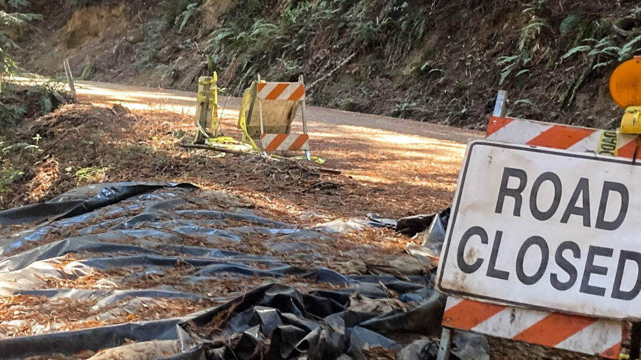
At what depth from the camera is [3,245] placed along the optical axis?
7.26 meters

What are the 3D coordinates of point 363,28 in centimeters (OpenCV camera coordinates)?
(96, -351, 2188)

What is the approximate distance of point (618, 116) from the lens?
16.3m

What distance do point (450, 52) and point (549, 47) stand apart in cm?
247

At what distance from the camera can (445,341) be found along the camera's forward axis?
4.91 meters

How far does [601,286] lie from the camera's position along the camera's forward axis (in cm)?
474

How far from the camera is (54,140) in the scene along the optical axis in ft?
40.1

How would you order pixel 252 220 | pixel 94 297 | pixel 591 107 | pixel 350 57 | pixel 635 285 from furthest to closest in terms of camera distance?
pixel 350 57, pixel 591 107, pixel 252 220, pixel 94 297, pixel 635 285

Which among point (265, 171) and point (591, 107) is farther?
point (591, 107)

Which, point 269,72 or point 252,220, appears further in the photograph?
point 269,72

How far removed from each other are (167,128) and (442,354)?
8911 mm

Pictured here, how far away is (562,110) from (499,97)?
11.3 meters

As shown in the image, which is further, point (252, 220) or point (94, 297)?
point (252, 220)

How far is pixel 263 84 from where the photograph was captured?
1177 centimetres

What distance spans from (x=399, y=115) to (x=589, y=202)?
15.1 metres

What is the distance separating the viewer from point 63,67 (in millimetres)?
29893

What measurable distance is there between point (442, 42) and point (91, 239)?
48.6 ft

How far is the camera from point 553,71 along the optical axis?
58.8ft

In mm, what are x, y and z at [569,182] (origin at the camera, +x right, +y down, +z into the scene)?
(1221, 11, 4861)

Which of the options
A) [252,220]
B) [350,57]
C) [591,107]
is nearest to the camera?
[252,220]

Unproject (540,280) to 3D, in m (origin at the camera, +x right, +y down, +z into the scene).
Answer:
(1.07, 0.50, 4.81)

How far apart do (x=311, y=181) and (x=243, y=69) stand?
15.0m

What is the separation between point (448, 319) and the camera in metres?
4.89
